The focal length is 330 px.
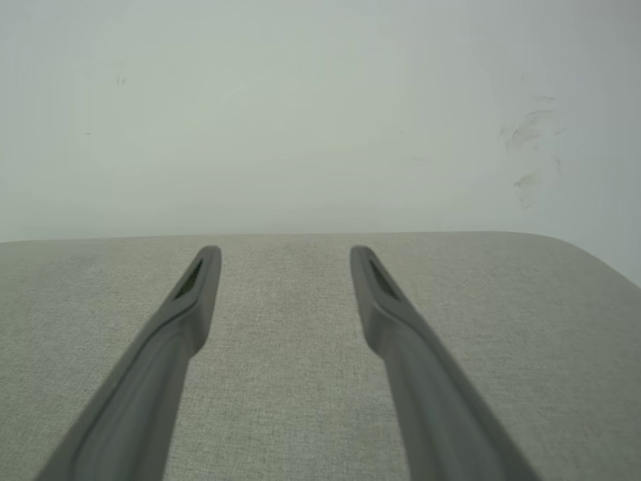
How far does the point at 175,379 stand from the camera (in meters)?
0.070

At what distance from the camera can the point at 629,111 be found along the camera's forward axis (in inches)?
23.15

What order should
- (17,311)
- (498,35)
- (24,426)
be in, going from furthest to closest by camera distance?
(498,35), (17,311), (24,426)

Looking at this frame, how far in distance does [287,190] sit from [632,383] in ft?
1.778

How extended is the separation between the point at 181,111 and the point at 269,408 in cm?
56.6

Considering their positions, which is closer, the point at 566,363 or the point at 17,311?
the point at 566,363

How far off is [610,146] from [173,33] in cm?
80.3

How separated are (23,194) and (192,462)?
2.679 ft

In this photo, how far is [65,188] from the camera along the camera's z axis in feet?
2.169

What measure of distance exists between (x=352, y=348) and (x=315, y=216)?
0.426m

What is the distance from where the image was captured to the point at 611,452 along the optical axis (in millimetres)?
214

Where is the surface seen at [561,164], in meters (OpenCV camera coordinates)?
(0.436, -0.139, 0.628)

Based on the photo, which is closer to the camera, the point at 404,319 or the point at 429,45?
the point at 404,319

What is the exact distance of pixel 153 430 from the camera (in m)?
0.058

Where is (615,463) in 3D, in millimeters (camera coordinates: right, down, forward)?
(182, 137, 208)

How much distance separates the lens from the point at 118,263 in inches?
16.40

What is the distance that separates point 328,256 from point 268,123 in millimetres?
318

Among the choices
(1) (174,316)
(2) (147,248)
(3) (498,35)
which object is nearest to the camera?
(1) (174,316)

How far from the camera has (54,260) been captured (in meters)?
0.435

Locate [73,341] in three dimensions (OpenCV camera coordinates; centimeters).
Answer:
(-23.6, 9.7, 28.0)

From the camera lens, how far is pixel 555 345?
0.963 feet

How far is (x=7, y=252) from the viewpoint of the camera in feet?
1.565

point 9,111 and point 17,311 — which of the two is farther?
point 9,111
